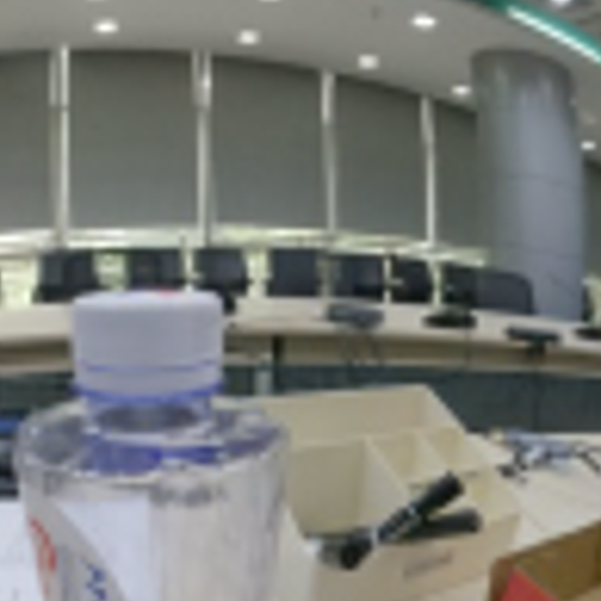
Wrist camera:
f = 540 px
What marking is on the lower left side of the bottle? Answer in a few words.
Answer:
Red and blue print on a label
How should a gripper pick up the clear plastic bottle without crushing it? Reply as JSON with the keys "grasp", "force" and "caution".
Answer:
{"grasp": "close around the cap or the neck just below it", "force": "gentle", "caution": "keep it upright and avoid squeezing the thin plastic sides"}
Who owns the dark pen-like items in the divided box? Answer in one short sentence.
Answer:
The photo can't show who owns them, so I can't tell.
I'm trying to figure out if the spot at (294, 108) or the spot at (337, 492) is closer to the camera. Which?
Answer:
the spot at (337, 492)
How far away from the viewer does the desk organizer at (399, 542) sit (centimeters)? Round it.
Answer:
approx. 34 cm
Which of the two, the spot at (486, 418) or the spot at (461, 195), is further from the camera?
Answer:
the spot at (461, 195)
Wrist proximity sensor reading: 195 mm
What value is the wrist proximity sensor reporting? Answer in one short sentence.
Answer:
The wrist proximity sensor reports 195 mm.
